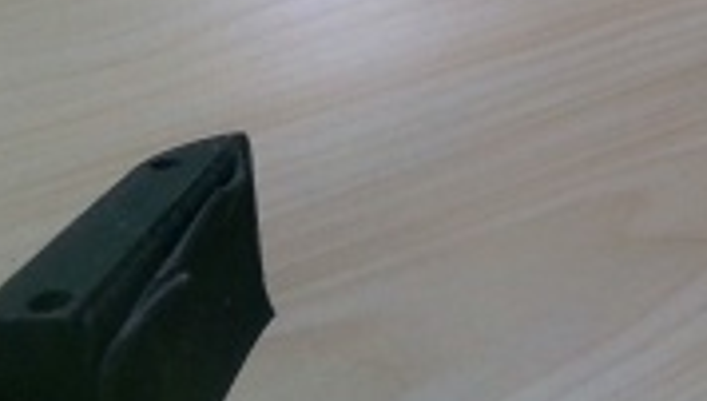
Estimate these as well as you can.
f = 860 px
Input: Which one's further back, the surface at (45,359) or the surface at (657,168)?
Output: the surface at (657,168)
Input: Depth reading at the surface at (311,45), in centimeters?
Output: approx. 25.1 cm
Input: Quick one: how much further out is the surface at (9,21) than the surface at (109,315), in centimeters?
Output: approx. 19.3 cm
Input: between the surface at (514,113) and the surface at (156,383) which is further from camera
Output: the surface at (514,113)
